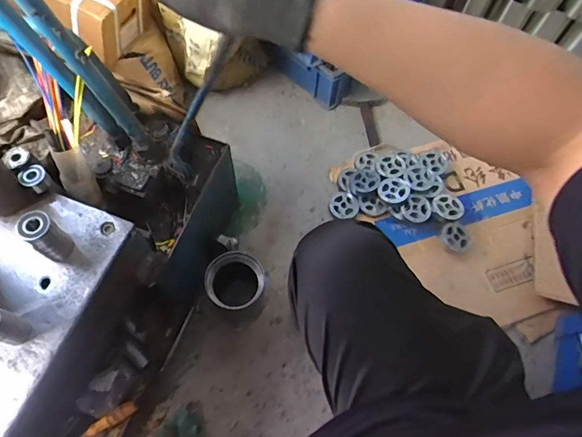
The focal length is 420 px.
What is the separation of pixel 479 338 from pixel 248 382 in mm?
557

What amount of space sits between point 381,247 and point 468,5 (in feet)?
4.107

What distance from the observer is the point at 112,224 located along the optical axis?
23.06 inches

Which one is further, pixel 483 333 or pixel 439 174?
pixel 439 174

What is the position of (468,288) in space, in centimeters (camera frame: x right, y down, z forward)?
(46.0, 18.0, 107.6)

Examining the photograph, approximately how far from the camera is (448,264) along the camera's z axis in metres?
1.088

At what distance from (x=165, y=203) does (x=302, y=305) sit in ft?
1.309

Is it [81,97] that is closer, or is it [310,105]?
[81,97]

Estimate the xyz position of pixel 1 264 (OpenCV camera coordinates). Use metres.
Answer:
(-0.389, 0.062, 0.560)

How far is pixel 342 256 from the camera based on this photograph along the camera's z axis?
0.487 meters

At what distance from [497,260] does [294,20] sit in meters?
0.966

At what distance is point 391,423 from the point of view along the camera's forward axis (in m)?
0.409

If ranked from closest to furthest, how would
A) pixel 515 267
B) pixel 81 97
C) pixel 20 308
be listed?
1. pixel 20 308
2. pixel 81 97
3. pixel 515 267

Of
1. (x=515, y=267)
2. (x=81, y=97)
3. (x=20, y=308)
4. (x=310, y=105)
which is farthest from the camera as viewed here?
(x=310, y=105)

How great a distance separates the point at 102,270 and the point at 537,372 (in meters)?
0.956

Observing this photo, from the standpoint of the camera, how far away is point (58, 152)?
64.2 cm

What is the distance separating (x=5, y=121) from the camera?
2.349ft

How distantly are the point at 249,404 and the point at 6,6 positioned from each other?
81.4 cm

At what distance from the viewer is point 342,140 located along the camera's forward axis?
123.7 cm

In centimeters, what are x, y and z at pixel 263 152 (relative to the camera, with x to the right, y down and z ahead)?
(-7.8, -18.8, 117.8)

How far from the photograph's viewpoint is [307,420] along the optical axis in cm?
89.2

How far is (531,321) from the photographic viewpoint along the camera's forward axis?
0.990 metres

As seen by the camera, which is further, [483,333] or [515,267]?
[515,267]
